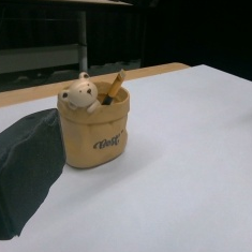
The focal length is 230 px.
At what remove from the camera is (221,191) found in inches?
9.89

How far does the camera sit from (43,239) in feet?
0.664

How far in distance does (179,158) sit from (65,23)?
2.003 meters

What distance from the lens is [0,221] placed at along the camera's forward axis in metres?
0.067

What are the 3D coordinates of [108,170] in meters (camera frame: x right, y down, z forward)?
(-0.019, 0.052, 0.275)

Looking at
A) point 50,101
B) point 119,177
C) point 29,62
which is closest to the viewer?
point 119,177

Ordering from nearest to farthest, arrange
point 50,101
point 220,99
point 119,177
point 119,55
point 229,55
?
point 119,177
point 50,101
point 220,99
point 229,55
point 119,55

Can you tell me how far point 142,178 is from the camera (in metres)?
0.267

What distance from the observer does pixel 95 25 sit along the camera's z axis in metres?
2.337

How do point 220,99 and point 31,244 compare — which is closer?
point 31,244

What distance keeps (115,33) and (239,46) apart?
1652mm

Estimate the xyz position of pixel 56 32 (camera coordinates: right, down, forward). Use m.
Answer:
(-0.560, -0.766, 2.007)

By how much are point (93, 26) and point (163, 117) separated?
2186 mm

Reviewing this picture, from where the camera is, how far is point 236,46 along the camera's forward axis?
114.4cm

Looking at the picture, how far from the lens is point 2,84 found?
2.061m

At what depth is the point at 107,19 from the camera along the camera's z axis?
93.59 inches

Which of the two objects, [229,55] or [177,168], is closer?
[177,168]

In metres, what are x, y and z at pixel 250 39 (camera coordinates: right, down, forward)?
(0.612, -0.430, 1.069)

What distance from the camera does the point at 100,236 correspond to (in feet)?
0.671

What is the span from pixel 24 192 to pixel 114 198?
0.177 metres

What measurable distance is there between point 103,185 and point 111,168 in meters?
0.027

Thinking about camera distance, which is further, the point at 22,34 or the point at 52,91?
the point at 22,34

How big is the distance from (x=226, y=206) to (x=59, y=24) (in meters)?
2.072
